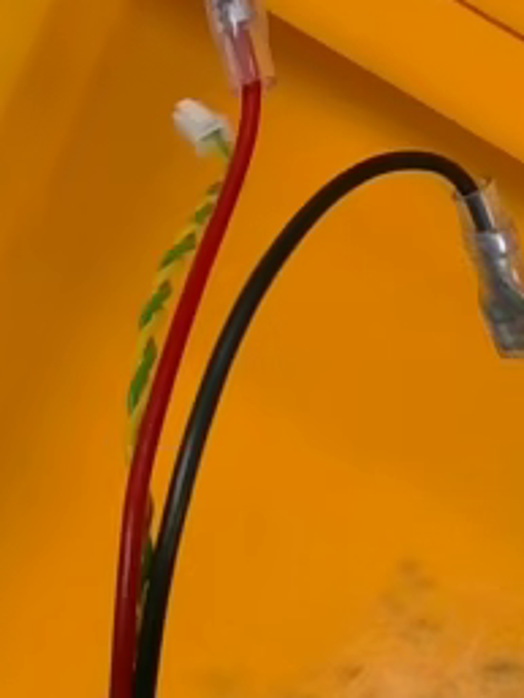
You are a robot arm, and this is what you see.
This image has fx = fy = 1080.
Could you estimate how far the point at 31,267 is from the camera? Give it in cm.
25.1 centimetres
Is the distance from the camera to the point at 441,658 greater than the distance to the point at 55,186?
yep
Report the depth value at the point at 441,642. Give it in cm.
28.2 centimetres
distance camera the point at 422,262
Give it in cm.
24.6 centimetres
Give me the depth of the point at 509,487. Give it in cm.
26.5 centimetres
